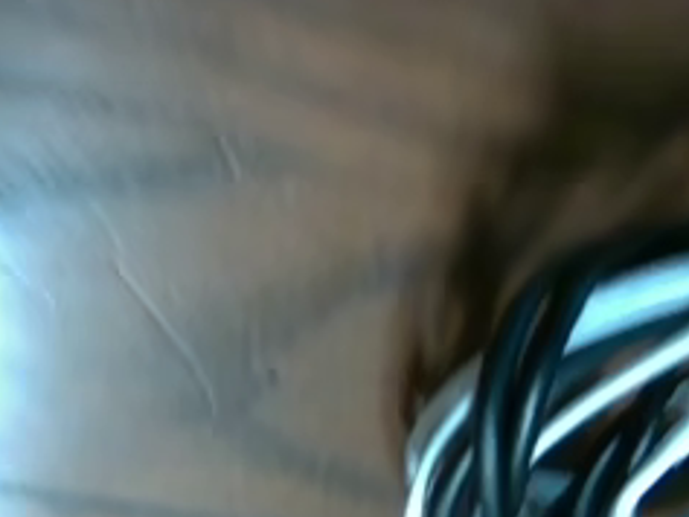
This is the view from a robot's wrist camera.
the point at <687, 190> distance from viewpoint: 181 millimetres
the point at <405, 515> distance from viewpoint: 208 millimetres
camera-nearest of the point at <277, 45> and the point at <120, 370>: The point at <277, 45>
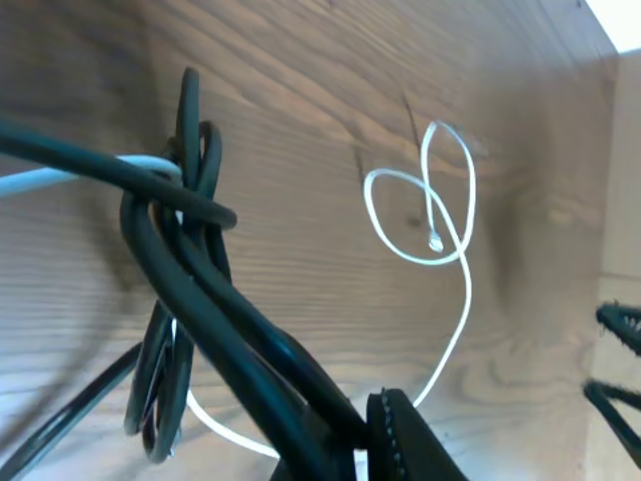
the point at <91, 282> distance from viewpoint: 211 millimetres
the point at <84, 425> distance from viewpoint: 216 millimetres
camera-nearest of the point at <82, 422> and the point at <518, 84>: The point at <82, 422>
